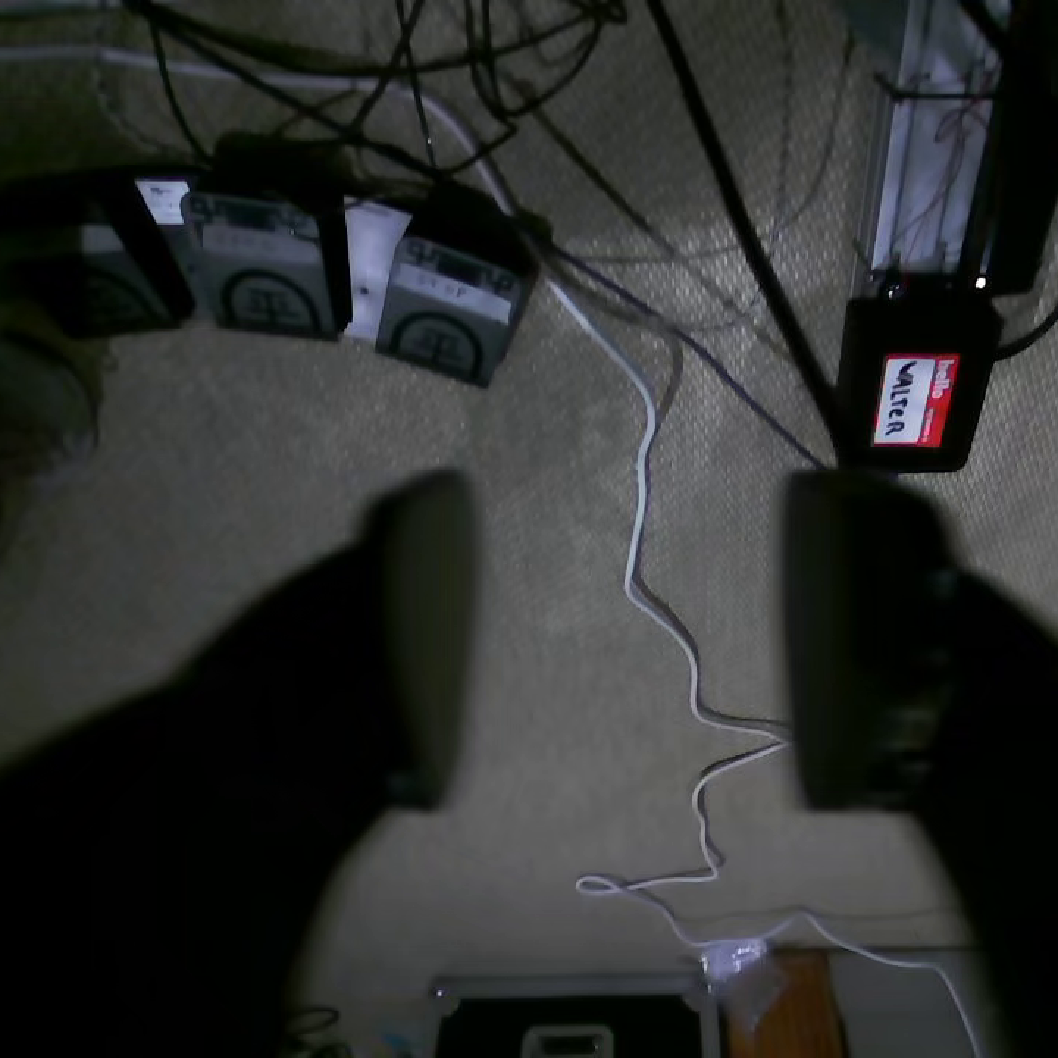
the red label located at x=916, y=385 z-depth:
56.6 cm.
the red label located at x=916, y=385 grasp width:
5.3 cm.
